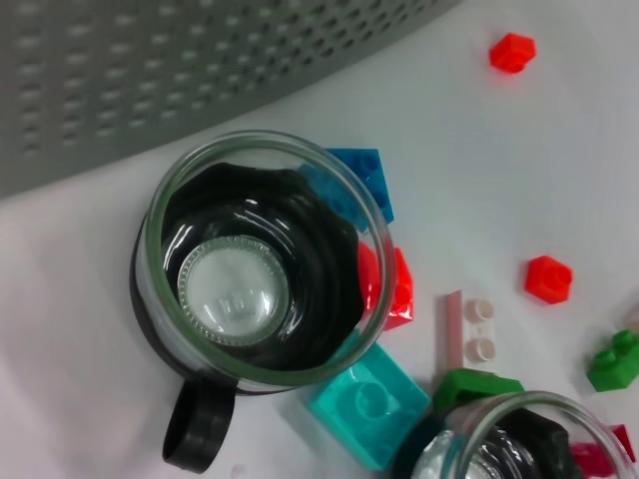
1. Which is closer: the point at (98, 274), the point at (520, 186)?
the point at (98, 274)
2. Which lies at the greater depth: the point at (379, 389) or the point at (590, 370)?
the point at (590, 370)
3. how far the point at (520, 186) from the point at (433, 423)
A rough figure will do.
roughly 5 inches
